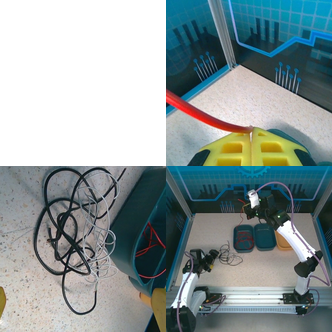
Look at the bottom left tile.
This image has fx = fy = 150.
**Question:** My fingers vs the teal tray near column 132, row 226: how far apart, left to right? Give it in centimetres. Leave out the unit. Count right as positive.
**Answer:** +9.0

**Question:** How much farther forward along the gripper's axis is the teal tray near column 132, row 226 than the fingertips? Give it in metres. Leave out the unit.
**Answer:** 0.162

